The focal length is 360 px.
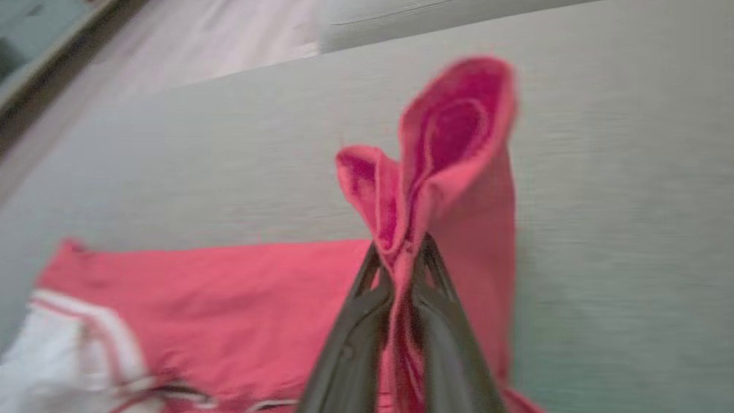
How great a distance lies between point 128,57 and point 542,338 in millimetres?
2185

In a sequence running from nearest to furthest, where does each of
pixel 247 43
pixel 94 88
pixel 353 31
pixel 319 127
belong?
pixel 319 127
pixel 353 31
pixel 247 43
pixel 94 88

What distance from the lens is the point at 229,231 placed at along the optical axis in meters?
0.260

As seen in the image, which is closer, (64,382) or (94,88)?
(64,382)

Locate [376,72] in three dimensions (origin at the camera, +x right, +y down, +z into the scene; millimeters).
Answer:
(9, -118, 322)

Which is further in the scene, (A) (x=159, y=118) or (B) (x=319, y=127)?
(A) (x=159, y=118)

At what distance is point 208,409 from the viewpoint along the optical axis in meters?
0.183

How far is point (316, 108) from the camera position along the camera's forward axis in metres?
0.317

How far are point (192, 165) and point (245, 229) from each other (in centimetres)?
11.4

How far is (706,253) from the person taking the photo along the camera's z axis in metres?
0.144

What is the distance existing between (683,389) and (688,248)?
0.203 feet

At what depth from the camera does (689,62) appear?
0.687 ft

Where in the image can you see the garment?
(456, 141)

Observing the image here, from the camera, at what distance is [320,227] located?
23.1 centimetres

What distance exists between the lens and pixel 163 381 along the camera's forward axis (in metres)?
0.192

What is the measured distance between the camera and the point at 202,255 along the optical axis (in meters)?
0.246

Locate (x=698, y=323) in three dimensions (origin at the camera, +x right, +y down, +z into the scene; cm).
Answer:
(13.6, 4.8, 13.2)

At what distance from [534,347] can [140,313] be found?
22.3 cm
